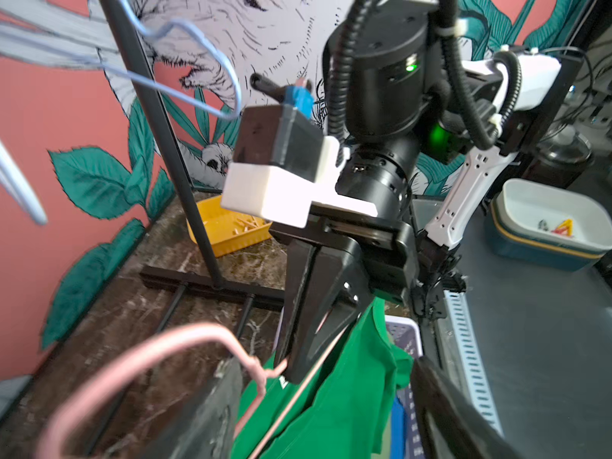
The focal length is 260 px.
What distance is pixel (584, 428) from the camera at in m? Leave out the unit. 0.421
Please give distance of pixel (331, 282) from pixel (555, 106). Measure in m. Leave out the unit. 0.389
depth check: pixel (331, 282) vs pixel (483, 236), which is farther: pixel (483, 236)
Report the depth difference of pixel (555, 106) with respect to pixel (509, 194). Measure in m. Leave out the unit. -0.361
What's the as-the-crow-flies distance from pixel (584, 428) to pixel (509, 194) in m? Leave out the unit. 0.488
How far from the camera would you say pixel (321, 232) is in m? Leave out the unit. 0.170
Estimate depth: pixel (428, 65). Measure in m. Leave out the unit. 0.153
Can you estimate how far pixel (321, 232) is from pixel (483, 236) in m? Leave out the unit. 0.740
